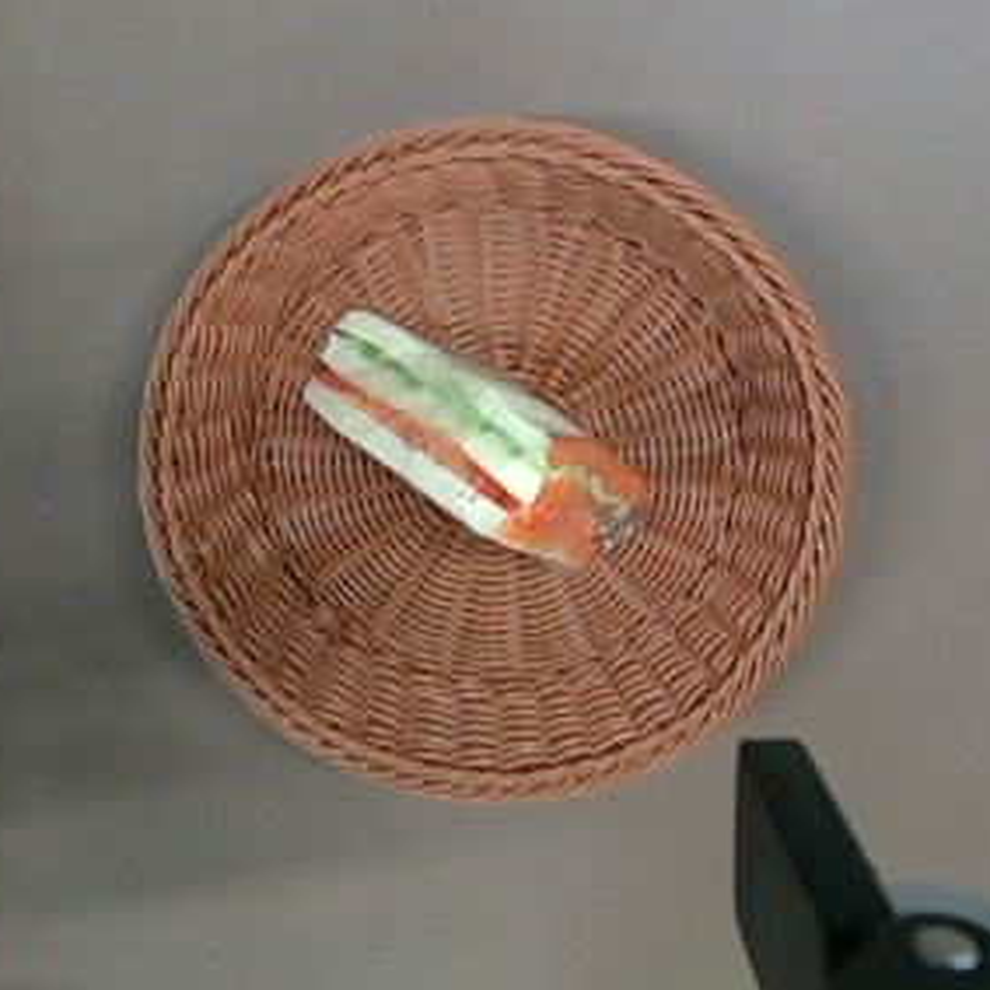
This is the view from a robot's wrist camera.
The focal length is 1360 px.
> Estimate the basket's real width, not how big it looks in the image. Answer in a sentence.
I'd put it at 28.9 cm.
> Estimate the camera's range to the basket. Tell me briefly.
Looks like 61.9 cm.
